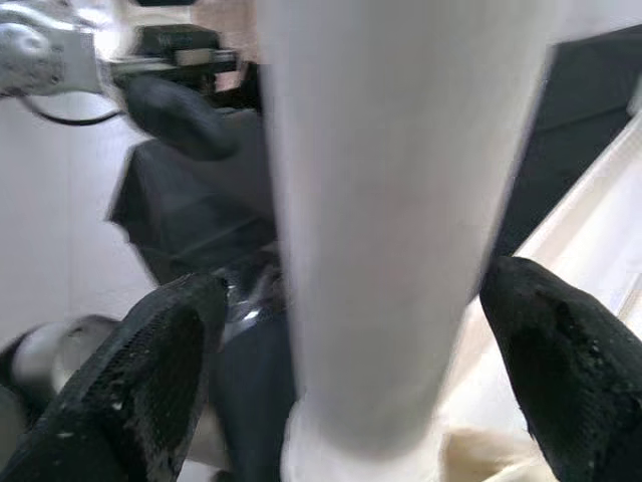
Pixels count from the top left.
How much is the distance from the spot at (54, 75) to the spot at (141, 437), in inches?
Roughly 9.9 in.
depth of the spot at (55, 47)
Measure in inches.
About 9.1 in.
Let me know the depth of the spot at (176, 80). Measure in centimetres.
Approximately 23.3 cm.
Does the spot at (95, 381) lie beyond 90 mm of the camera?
no
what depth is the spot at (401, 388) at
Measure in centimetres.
Maybe 9.2 cm.
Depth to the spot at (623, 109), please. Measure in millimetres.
Depth: 381 mm.
